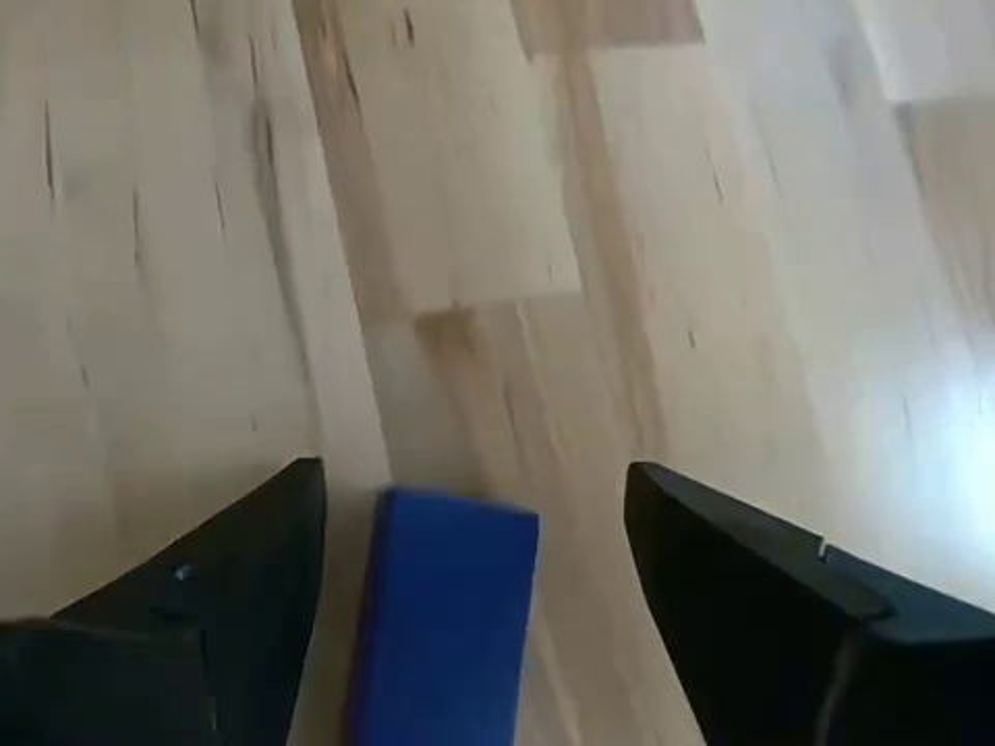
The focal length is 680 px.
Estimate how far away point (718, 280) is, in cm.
13.7
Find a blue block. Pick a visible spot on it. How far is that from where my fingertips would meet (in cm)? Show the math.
Where the fingertips would meet: pixel (494, 488), depth ≈ 10.9 cm
Blue block: pixel (440, 653), depth ≈ 9.8 cm
Forward = object depth - fingertip depth = 9.8 - 10.9 = -1.1 cm
Right of the fingertips ≈ -0.9 cm
Down from the fingertips ≈ 2.2 cm
Distance = sqrt(forward^2 + right^2 + down^2) = sqrt((-1.1)^2 + (-0.9)^2 + 2.2^2) = 2.6 cm
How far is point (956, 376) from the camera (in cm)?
14.6
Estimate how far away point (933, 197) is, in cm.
15.3
